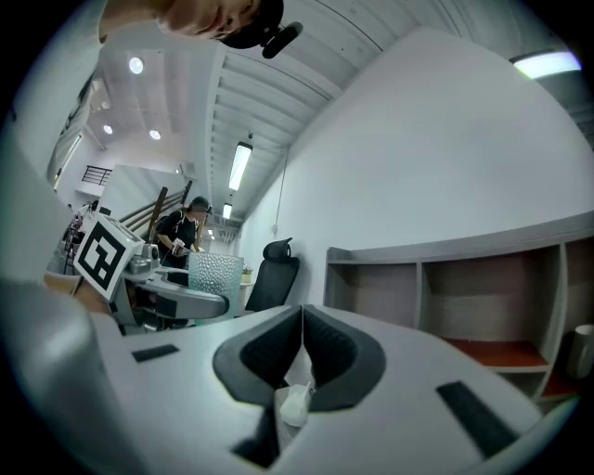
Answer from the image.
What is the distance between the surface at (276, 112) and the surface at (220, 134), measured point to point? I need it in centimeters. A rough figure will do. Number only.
90

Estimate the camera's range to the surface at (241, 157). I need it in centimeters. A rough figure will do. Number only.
158

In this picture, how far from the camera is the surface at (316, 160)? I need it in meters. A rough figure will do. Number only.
1.02

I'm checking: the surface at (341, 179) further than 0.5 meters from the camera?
Yes.

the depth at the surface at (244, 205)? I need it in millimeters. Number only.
3823

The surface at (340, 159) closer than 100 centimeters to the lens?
Yes.

